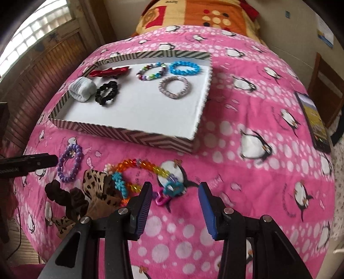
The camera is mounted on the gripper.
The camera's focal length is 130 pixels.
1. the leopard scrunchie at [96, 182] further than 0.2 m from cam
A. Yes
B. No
B. No
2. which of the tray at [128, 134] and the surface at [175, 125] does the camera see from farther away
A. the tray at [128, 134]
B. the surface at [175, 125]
B. the surface at [175, 125]
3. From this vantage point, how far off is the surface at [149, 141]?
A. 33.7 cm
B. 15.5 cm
B. 15.5 cm
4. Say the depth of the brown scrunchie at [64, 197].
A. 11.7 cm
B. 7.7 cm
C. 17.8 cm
A. 11.7 cm
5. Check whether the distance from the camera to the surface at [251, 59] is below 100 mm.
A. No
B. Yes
A. No
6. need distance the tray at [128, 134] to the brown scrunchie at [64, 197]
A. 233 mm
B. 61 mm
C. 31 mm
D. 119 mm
D. 119 mm
